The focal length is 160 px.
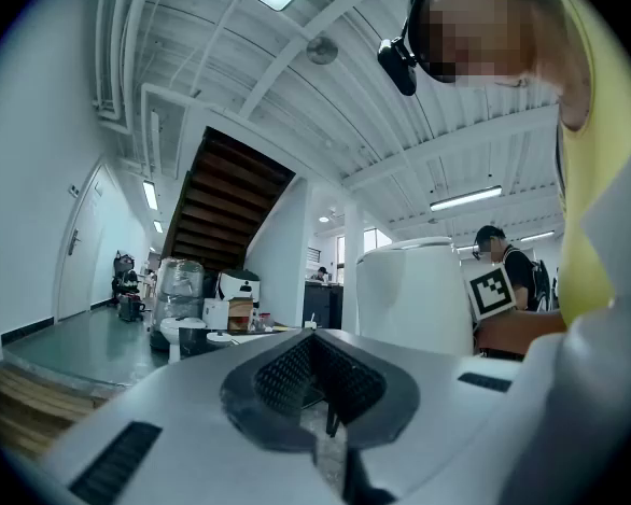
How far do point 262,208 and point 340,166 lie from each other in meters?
1.36

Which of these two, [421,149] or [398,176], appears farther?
[398,176]

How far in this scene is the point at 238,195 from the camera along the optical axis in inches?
83.80

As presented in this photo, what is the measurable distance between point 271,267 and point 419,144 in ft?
8.47

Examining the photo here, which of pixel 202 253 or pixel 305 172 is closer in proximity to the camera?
pixel 305 172

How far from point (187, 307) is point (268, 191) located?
6.172 ft

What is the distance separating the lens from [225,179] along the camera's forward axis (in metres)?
1.97

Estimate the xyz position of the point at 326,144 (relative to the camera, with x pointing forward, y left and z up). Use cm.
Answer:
(172.7, -14.0, 128.9)

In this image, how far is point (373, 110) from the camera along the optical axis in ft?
4.28

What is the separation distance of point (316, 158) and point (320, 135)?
31.8cm

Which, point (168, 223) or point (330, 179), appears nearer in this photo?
point (330, 179)

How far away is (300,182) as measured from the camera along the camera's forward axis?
226.3 cm

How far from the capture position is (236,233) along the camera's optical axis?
2689 millimetres

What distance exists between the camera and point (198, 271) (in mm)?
1778

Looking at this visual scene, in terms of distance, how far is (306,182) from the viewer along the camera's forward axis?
85.27 inches

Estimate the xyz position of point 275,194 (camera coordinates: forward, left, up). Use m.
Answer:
(2.324, 0.607, 0.876)

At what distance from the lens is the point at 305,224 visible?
2016 millimetres
